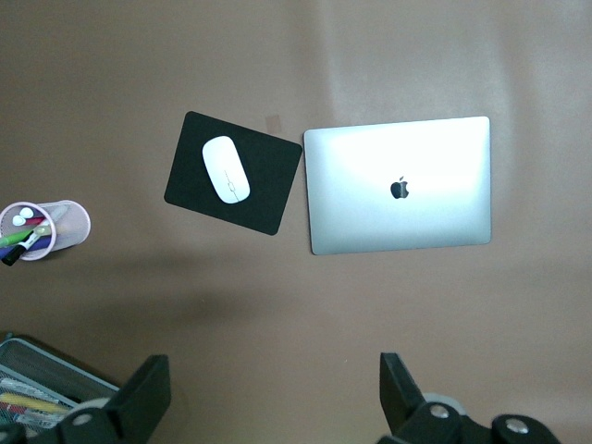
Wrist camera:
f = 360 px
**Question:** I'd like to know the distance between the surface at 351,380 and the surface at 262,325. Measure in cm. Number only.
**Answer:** 19.2

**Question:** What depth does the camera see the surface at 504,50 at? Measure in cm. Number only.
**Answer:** 56.7

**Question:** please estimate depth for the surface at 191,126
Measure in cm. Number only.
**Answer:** 60.9

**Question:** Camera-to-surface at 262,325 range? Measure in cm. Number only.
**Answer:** 64.8

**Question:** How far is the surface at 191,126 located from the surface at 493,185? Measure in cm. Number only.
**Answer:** 51.9

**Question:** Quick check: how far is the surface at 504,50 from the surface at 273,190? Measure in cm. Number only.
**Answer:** 43.5

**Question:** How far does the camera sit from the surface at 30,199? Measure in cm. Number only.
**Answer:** 64.0

